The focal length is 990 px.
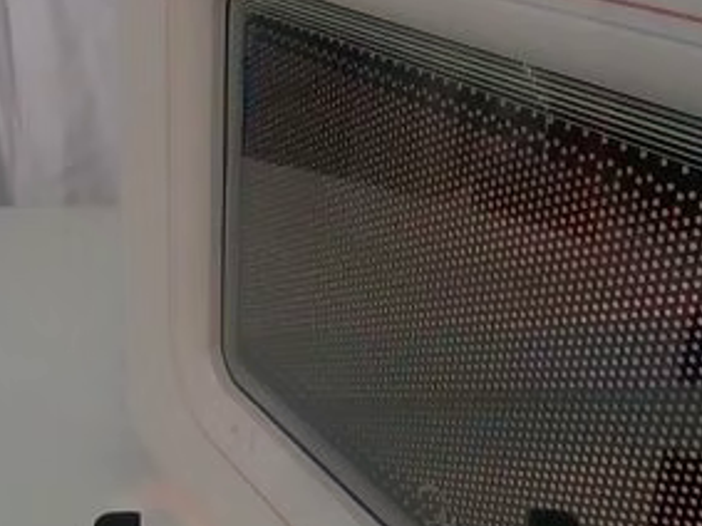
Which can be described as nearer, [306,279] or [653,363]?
[653,363]

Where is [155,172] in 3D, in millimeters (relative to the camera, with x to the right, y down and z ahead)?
(-63, -29, 312)

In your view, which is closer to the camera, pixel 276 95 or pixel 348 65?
pixel 348 65

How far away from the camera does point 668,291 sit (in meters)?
0.180

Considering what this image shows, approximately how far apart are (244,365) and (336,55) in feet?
0.393

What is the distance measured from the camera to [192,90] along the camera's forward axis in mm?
285

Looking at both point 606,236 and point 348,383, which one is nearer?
point 606,236

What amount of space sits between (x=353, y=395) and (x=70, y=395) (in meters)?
0.213

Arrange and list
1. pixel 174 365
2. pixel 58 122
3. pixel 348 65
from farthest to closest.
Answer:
pixel 58 122 > pixel 174 365 > pixel 348 65

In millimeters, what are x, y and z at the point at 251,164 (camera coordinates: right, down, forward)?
(-29, -28, 280)

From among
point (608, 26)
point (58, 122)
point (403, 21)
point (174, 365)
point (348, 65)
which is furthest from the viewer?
point (58, 122)

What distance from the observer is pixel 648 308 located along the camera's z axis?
183mm

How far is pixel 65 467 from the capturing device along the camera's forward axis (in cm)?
38.5

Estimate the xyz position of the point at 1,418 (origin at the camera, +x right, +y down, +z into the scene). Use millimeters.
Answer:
(-149, 66, 411)

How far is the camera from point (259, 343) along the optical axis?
11.85 inches

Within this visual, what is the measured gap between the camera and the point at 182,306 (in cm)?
32.2

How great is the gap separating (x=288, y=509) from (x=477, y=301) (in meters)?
0.117

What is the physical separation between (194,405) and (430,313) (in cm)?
13.1

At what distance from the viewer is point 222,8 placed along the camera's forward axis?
26.7 cm

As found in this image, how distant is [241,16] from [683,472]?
162 mm

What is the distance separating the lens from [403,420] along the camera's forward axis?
243 mm

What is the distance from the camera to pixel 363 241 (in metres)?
0.240

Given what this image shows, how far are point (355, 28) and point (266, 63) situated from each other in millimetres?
40
